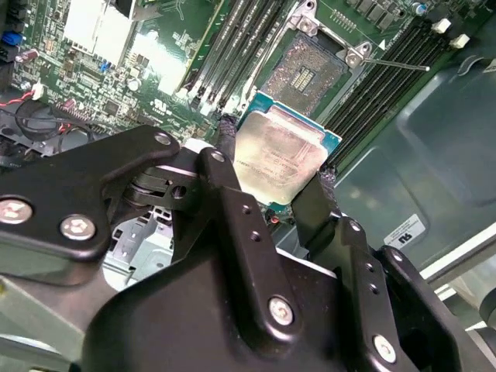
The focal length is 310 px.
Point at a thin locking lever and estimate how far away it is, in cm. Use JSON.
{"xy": [395, 63], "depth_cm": 24.4}
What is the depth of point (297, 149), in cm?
14.0
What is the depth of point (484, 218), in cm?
16.1
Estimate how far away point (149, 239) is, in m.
0.262
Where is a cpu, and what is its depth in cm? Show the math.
Position in the image: (283, 151)
Opposite edges: (236, 132), (312, 176)
Span in the image = √((312 - 236)² + (176 - 132)²) = 88 px
Real span ≈ 4.1 cm
Distance = focal length × real span / span in the image = 310 × 4.1 / 88 = 14.4 cm
